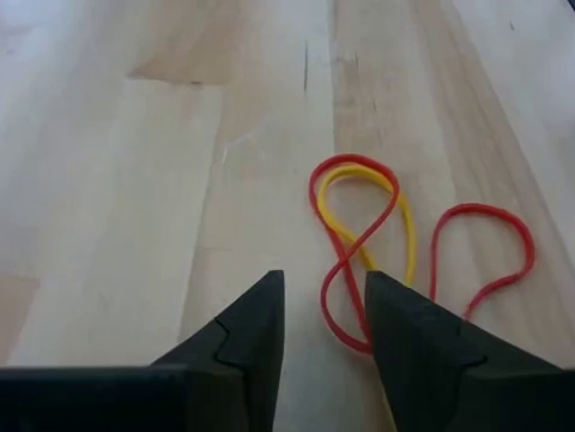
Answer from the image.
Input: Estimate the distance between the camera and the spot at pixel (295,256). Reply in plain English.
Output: Close to 12.2 centimeters.
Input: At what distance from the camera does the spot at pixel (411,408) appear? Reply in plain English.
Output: It's about 7.5 centimeters away.
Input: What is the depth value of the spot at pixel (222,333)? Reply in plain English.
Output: 6.9 centimeters, roughly.
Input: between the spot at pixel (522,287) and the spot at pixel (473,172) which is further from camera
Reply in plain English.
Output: Looks like the spot at pixel (473,172).
